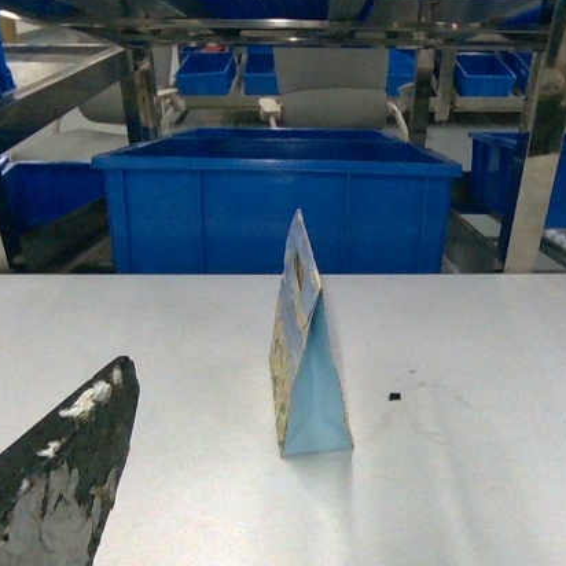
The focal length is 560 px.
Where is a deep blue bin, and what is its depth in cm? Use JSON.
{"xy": [205, 201], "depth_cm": 70.1}
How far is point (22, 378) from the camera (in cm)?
49.6
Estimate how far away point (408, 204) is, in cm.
71.1
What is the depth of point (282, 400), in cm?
43.5
